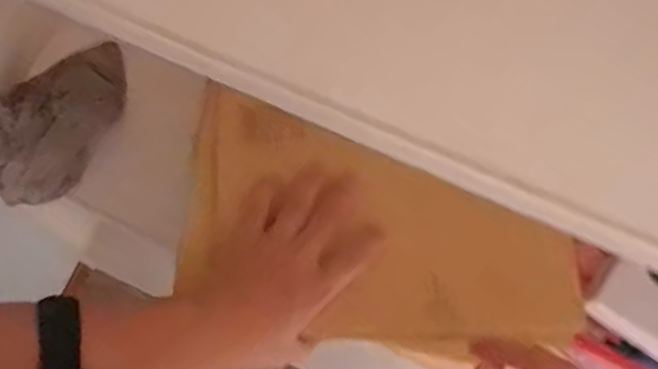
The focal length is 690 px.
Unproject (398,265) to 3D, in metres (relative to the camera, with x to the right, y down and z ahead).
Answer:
(0.049, 0.059, 0.528)

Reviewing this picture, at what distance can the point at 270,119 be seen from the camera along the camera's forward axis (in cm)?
53.7

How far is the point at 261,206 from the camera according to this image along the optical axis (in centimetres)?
49.6

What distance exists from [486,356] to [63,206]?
763 millimetres

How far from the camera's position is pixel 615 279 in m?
0.551

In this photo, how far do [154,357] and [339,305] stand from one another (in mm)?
149

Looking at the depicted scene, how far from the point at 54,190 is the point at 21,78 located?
0.138m

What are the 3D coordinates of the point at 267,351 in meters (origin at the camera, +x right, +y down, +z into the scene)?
(-0.043, 0.114, 0.477)

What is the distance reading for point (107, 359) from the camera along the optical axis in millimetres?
422

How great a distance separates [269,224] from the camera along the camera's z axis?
49.2 centimetres

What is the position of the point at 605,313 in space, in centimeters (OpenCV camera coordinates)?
(19.8, 9.4, 55.2)

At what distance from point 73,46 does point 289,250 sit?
404 millimetres

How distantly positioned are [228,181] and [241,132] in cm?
4.4

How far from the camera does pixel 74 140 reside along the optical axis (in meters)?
0.640

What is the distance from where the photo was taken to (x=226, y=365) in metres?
0.457

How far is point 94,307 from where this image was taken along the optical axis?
1.408 ft

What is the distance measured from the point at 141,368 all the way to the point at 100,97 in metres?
0.318

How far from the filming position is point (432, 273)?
20.78 inches
